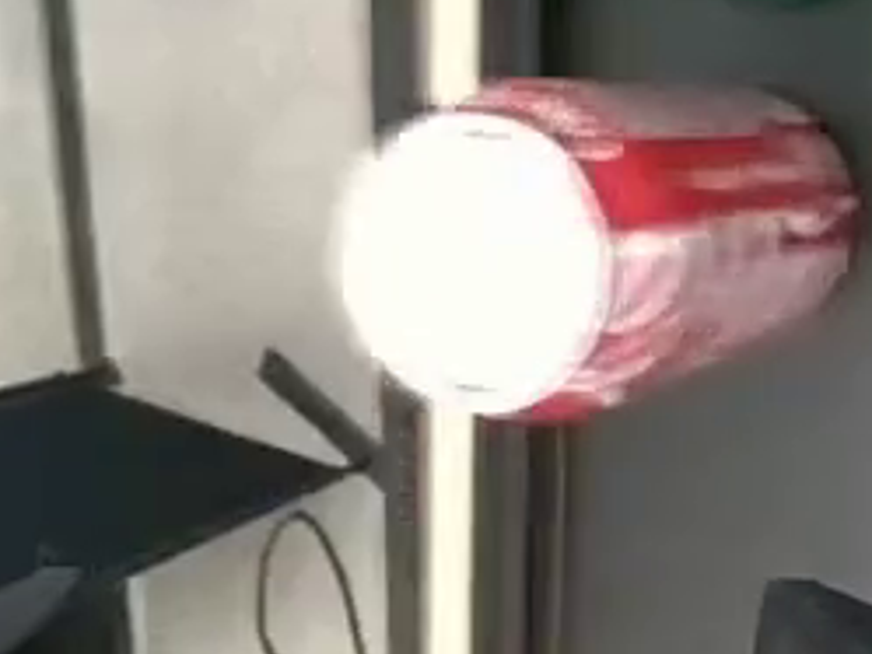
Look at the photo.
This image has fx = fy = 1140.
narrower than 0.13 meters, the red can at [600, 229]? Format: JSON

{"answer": true}

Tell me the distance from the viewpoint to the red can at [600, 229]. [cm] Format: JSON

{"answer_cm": 19.1}

